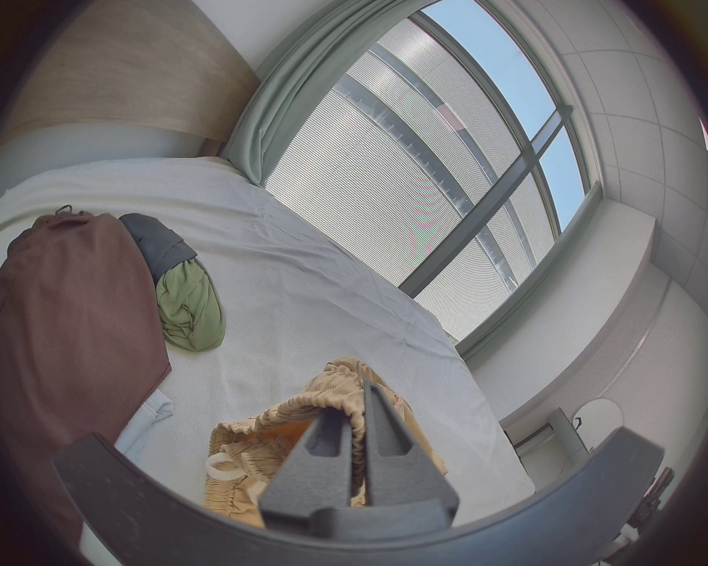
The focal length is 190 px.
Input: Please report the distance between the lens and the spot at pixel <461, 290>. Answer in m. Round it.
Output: Approx. 1.6 m.
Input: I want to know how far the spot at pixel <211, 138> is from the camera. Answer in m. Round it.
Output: Approx. 0.6 m.
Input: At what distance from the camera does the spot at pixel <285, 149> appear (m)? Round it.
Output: Approx. 0.9 m.
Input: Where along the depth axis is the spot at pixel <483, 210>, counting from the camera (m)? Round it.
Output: Approx. 1.2 m.
